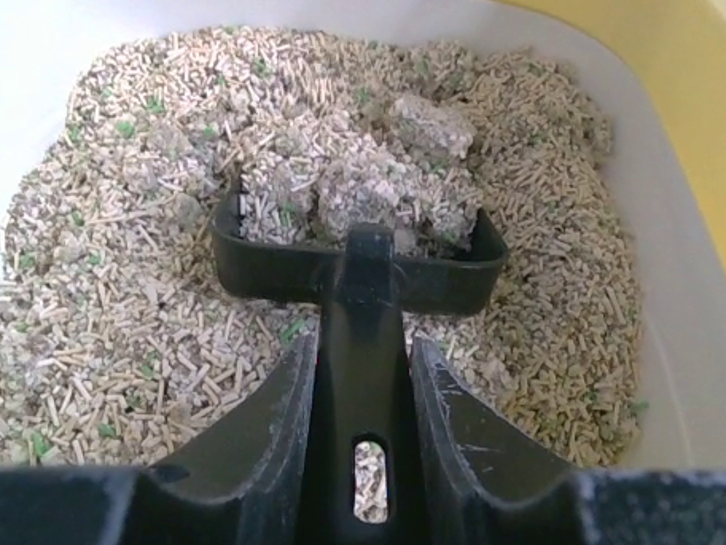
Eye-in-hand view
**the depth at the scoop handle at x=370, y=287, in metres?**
~0.158 metres

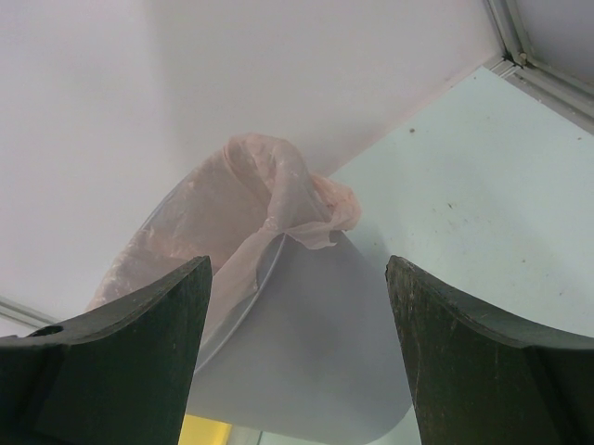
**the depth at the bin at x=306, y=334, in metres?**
~0.255 metres

